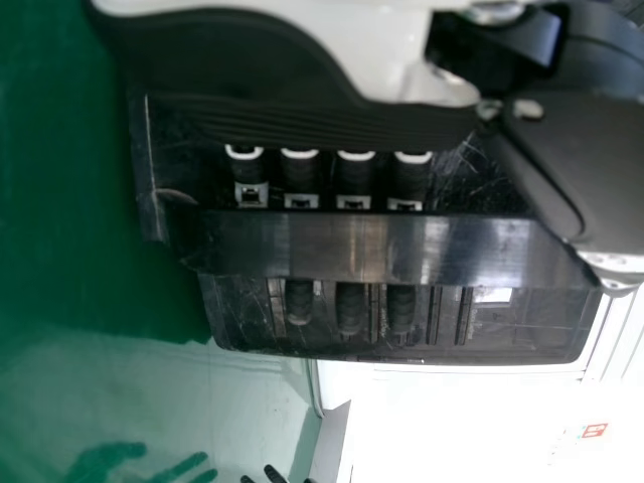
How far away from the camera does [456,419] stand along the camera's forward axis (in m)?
0.844

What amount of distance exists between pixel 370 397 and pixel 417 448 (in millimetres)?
226

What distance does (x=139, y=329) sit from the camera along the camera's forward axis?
0.191 metres

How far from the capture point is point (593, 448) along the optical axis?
32.83 inches

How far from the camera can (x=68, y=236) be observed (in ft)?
0.469

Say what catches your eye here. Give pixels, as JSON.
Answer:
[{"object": "handle", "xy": [303, 245]}]

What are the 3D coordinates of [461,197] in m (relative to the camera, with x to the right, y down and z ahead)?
(0.058, -0.014, 0.172)

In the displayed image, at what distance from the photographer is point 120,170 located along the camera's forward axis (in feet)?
0.573

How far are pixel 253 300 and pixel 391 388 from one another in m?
0.698

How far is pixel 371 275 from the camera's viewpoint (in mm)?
142

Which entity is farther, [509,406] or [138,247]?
[509,406]

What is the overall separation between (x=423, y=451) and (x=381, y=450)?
10.7 cm

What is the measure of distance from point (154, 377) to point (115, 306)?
56mm

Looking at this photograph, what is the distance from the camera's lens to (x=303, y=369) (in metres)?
0.557

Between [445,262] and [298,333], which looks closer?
[445,262]

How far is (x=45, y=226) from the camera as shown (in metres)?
0.130

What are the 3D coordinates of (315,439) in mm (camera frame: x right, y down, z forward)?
(-29, 369, 634)

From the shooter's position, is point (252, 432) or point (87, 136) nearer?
point (87, 136)
